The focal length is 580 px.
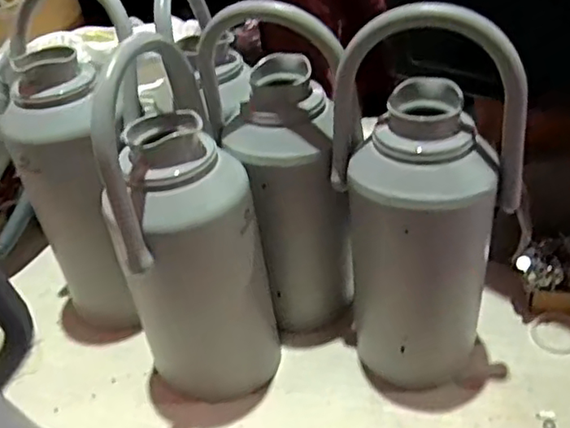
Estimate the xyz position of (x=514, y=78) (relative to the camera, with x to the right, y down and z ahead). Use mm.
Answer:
(209, -123, 526)

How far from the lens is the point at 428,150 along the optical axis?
22.68 inches

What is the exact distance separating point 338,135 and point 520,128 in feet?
0.608

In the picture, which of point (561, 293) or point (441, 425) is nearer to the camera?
point (441, 425)

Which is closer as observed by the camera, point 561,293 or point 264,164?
point 264,164

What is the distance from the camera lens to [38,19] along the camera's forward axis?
1.238 metres

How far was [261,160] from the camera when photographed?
2.133ft

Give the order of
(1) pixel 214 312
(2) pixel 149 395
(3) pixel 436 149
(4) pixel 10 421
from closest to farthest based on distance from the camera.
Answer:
1. (4) pixel 10 421
2. (3) pixel 436 149
3. (1) pixel 214 312
4. (2) pixel 149 395

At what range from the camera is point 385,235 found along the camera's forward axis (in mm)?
623

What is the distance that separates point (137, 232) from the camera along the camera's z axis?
554mm

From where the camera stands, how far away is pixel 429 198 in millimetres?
590

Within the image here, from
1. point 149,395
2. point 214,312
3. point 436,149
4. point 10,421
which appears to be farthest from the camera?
point 149,395

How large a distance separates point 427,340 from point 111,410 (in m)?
0.407

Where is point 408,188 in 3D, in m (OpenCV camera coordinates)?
(0.127, -0.026, 0.591)

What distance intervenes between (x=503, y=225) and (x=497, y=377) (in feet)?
0.693

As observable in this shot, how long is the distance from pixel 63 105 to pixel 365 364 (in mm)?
500

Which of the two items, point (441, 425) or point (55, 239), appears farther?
point (55, 239)

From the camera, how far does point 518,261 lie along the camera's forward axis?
0.767 m

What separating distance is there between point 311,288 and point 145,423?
0.270 m

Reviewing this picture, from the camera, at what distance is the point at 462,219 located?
23.78 inches

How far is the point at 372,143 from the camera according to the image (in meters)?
0.599

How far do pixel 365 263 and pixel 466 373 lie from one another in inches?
8.49

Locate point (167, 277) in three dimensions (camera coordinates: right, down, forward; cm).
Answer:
(-12.3, 6.7, 60.3)
